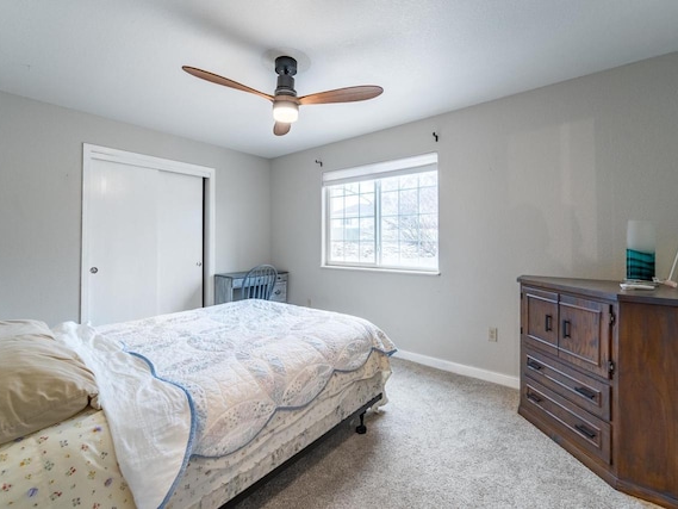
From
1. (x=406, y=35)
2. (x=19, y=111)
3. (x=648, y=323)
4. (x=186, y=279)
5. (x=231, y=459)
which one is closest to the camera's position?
(x=231, y=459)

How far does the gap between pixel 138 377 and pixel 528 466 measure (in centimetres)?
198

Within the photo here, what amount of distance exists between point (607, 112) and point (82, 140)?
13.8 feet

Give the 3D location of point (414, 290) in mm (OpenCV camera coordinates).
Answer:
(749, 360, 3239)

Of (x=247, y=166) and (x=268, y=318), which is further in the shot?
(x=247, y=166)

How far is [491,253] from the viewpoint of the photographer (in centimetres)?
278

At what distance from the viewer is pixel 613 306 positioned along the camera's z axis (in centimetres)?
164

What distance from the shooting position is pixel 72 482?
2.77ft

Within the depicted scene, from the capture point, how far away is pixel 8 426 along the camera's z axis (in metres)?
0.84

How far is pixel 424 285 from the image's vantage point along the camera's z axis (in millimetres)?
3164

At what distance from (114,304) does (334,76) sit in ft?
9.59

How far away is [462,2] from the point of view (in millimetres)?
1618

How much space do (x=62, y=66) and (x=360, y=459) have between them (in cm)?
312

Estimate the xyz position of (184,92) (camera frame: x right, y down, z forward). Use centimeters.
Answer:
(-124, -129, 247)

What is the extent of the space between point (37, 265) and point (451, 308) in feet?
11.9

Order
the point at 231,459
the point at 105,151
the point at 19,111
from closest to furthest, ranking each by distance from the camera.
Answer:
the point at 231,459
the point at 19,111
the point at 105,151

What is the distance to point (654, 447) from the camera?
1536 mm

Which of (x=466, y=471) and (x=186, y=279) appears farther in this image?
(x=186, y=279)

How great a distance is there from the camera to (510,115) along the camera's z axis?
2662 millimetres

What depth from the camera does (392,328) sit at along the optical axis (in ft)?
11.1

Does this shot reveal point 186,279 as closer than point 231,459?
No

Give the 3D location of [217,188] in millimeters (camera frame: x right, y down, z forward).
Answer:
(-1505, -808, 3848)

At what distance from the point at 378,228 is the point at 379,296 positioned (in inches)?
29.7
